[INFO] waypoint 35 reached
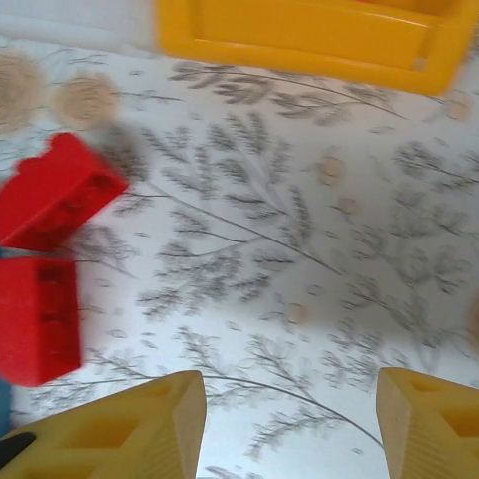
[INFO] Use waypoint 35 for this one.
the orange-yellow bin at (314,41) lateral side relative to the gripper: Right.
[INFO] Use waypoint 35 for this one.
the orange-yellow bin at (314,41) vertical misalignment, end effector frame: Up 78 mm.
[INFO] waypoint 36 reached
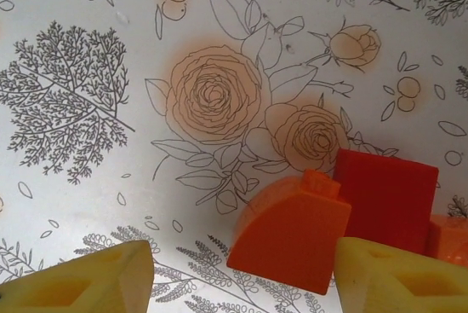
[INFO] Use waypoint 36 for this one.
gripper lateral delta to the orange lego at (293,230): Right 15 mm.
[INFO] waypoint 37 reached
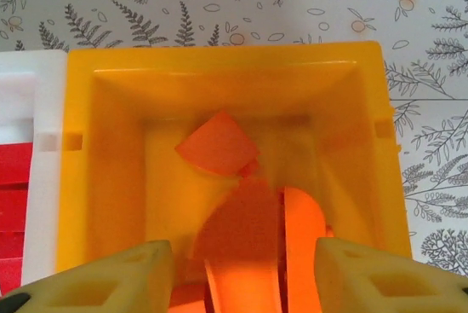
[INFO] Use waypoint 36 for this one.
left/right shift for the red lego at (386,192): Right 49 mm.
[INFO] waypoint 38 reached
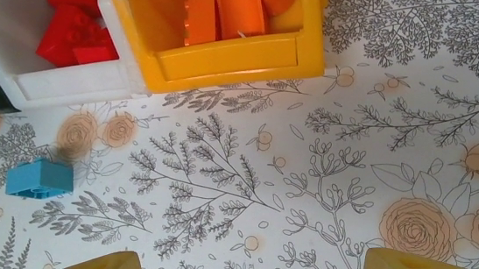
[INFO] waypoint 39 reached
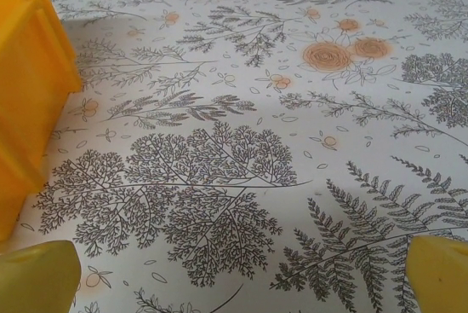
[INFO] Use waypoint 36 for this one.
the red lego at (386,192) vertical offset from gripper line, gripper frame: Up 4 mm.
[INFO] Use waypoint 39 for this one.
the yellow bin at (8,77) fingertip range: 163 mm.
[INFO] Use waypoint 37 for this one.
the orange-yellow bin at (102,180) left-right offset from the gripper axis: Left 54 mm.
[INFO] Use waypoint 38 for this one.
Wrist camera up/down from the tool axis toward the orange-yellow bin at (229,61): Up.
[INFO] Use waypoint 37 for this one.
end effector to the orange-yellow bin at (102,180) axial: 38 mm.
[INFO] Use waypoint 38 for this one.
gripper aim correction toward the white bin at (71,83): Left 129 mm; up 1 mm.
